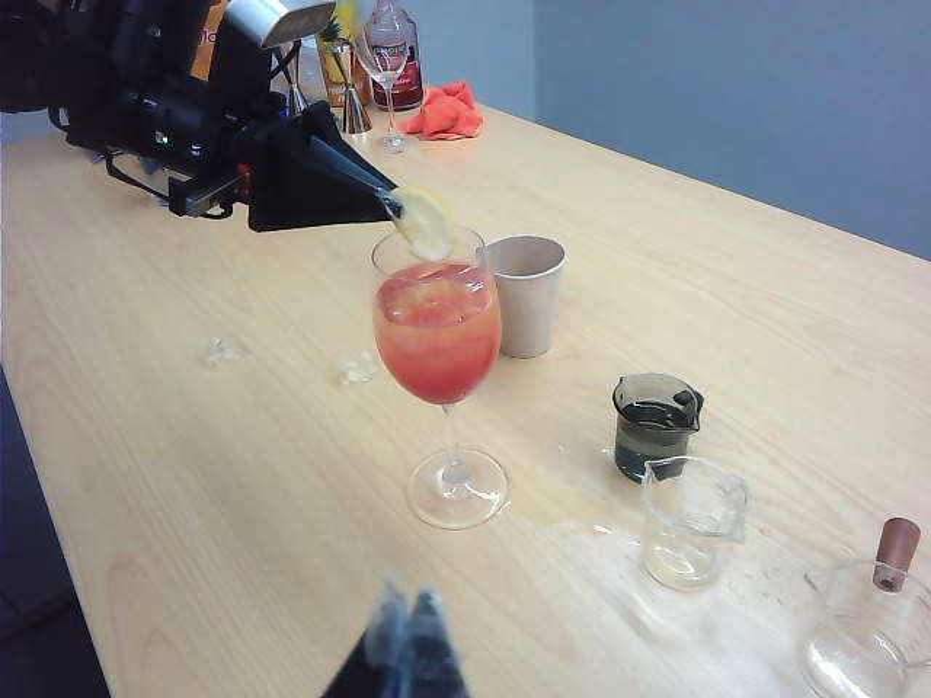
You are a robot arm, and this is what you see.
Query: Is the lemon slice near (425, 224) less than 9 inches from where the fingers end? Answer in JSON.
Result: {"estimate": false}
